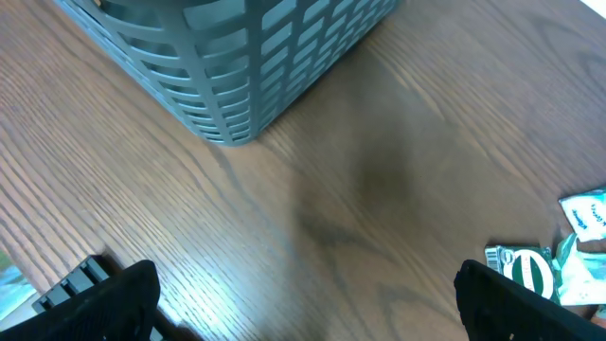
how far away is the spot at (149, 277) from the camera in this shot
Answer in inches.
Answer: 3.6 in
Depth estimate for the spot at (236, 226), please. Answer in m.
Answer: 0.329 m
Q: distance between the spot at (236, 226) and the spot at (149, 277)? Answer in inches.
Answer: 9.4 in
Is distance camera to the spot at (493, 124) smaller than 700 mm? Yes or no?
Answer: yes
